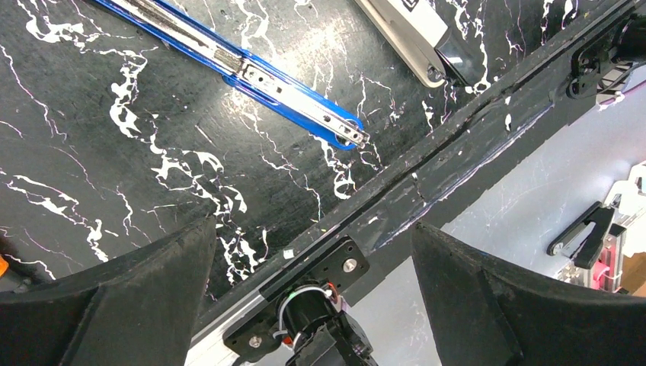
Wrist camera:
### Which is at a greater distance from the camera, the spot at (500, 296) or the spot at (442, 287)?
the spot at (442, 287)

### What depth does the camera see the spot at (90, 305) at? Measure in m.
0.067 metres

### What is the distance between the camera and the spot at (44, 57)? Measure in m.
0.224 metres

